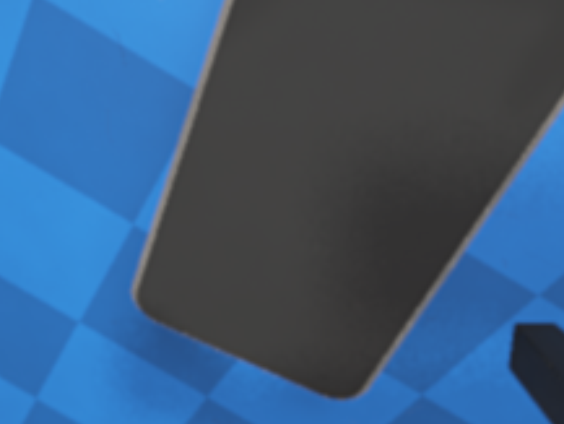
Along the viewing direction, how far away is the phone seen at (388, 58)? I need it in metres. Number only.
0.174
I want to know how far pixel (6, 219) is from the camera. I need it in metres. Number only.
0.236
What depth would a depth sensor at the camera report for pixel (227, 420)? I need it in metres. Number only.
0.266
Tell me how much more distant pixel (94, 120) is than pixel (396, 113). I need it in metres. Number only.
0.028
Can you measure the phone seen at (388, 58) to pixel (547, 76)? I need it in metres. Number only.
0.033
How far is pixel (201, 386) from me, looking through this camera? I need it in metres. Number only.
0.259
